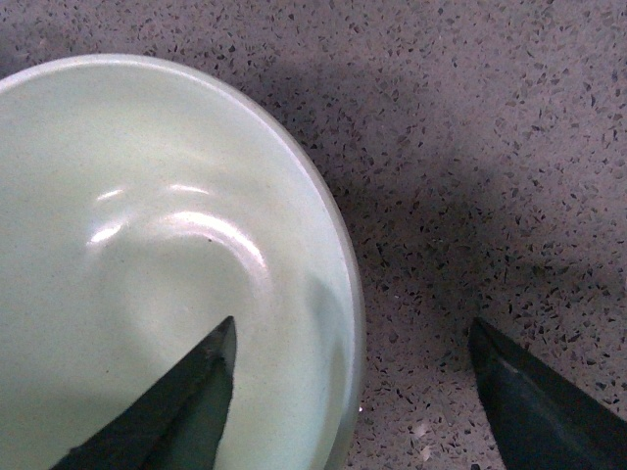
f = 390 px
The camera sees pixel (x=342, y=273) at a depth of 7.6 centimeters.
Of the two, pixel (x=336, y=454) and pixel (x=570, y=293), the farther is pixel (x=570, y=293).
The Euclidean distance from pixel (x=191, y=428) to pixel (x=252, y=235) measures 7.4 centimeters.
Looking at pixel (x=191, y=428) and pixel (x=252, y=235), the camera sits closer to pixel (x=191, y=428).
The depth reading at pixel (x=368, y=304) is 13.0 centimeters.
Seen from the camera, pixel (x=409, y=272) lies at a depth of 12.9 centimeters.
